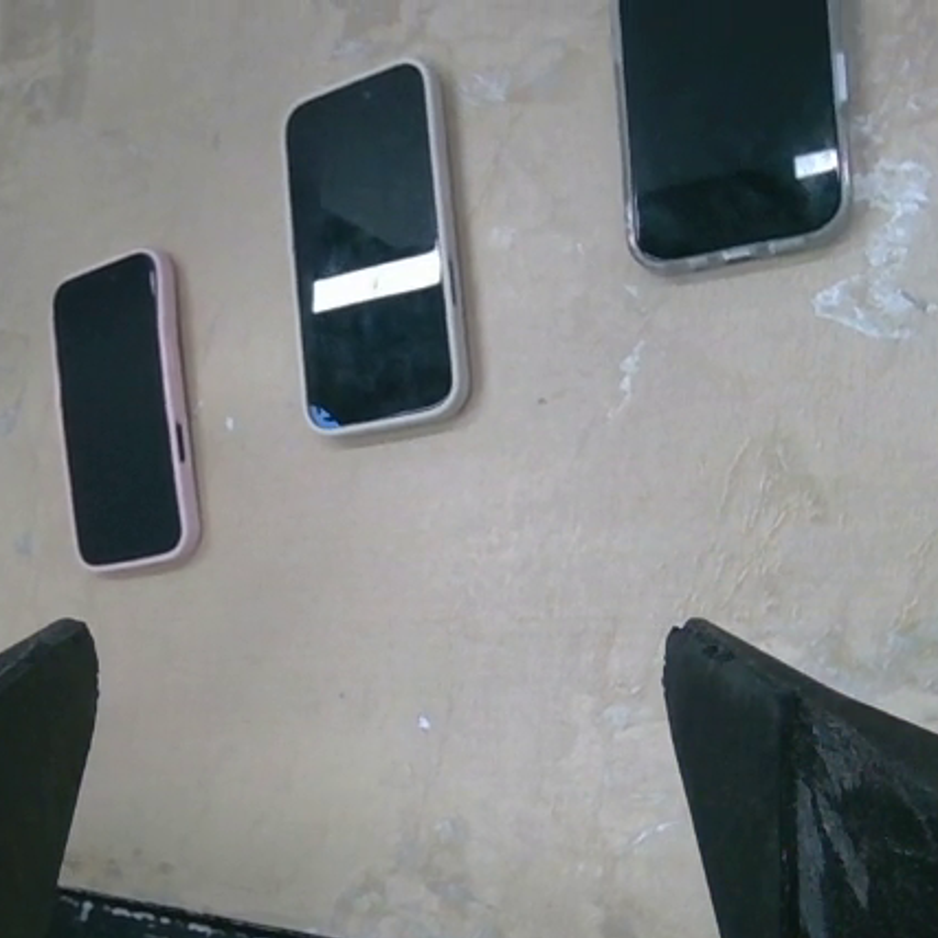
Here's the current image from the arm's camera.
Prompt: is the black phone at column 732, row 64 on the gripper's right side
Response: Yes

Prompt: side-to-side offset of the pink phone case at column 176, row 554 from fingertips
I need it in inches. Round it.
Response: left: 4

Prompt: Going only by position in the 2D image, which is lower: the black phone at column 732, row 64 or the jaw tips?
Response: The jaw tips

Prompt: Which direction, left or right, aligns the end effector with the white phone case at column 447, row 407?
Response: right

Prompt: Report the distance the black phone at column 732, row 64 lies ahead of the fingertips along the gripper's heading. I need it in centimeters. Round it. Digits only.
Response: 25

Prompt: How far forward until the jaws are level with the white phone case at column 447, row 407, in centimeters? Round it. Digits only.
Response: 20

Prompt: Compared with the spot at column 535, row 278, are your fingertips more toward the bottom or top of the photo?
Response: Bottom

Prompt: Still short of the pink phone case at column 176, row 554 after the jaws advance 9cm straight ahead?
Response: Yes

